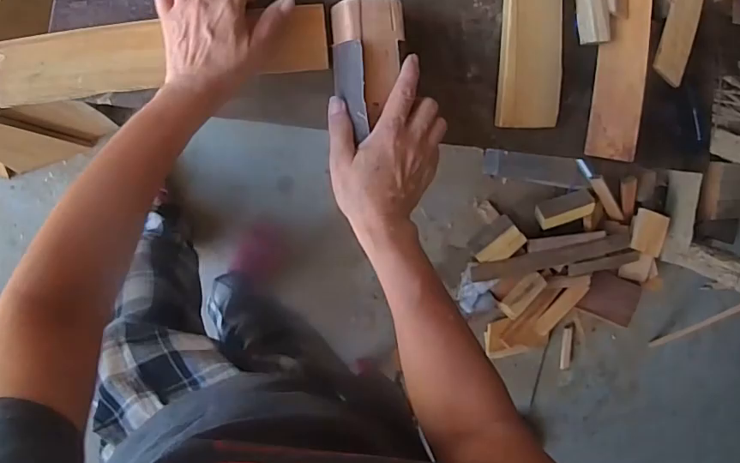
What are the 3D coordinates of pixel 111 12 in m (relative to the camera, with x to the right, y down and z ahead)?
(-0.241, -0.195, 0.415)

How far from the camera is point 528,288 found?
1431 millimetres

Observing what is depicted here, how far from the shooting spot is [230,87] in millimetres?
412

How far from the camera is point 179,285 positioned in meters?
0.705

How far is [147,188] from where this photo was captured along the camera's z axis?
35.3cm

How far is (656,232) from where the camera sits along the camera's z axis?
1.500 meters

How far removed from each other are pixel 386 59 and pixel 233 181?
900mm

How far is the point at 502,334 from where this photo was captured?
1524mm

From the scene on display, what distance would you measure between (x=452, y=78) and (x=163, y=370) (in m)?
0.435

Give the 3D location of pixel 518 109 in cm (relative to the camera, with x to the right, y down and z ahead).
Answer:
(16.3, -12.8, 54.9)

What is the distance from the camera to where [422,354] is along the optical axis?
0.430 m

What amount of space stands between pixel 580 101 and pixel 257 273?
83.1 centimetres

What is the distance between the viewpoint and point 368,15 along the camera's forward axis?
1.463ft

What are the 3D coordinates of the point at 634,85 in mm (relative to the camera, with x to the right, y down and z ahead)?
(317, -158, 554)

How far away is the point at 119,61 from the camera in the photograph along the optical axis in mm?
422

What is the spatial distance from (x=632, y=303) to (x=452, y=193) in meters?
0.787
